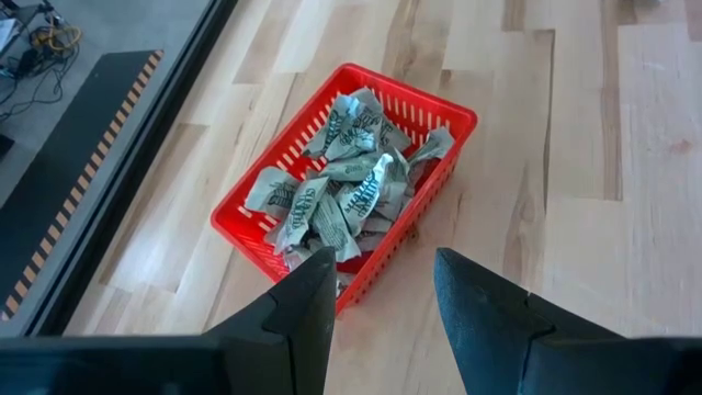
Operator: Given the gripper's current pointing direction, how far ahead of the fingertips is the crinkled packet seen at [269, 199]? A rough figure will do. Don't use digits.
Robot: Thirteen centimetres.
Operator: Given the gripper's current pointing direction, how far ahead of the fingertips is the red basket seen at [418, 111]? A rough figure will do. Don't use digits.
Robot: Fifteen centimetres.
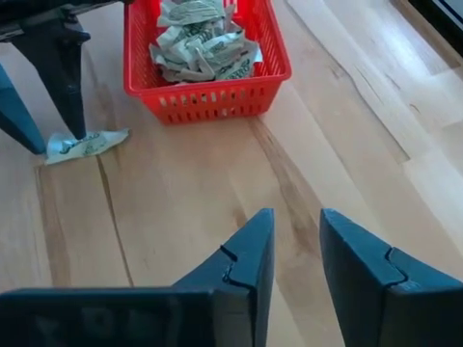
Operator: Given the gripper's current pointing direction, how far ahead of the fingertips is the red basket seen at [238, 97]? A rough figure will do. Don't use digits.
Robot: Fourteen centimetres.
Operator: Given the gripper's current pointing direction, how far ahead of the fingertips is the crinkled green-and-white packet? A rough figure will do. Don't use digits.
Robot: Thirteen centimetres.
